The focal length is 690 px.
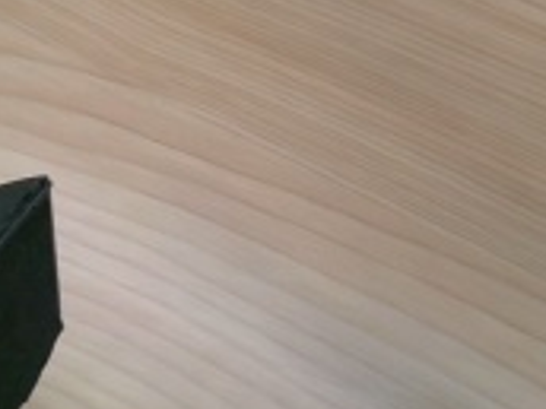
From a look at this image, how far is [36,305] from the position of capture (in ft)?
0.289

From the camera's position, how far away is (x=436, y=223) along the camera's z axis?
0.556 feet

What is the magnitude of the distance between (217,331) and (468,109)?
89mm

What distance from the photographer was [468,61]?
0.193 metres

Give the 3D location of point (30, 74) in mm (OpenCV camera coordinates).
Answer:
(-70, -38, 195)

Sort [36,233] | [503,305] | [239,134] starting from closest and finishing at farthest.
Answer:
[36,233], [503,305], [239,134]

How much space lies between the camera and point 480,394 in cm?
15.1

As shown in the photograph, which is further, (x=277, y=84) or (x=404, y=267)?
(x=277, y=84)

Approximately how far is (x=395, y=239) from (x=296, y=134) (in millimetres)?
38

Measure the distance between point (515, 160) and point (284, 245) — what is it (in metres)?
0.064

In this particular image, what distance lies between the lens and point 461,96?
0.615 feet

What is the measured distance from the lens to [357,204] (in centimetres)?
17.3

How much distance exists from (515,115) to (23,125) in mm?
133

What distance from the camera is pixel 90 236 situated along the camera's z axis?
0.559ft

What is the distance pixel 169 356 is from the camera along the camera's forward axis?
0.512 ft

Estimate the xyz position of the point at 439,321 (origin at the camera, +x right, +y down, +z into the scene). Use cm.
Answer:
(3.8, 2.6, 15.9)

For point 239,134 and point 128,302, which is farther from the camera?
point 239,134

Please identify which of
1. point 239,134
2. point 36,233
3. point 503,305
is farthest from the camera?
point 239,134

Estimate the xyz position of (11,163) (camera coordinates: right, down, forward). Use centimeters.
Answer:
(-7.0, -1.1, 18.1)

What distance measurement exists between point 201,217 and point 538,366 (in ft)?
0.276

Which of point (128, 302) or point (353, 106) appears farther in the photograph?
point (353, 106)

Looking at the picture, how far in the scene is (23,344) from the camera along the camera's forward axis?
85mm

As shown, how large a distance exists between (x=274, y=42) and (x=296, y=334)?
86 mm
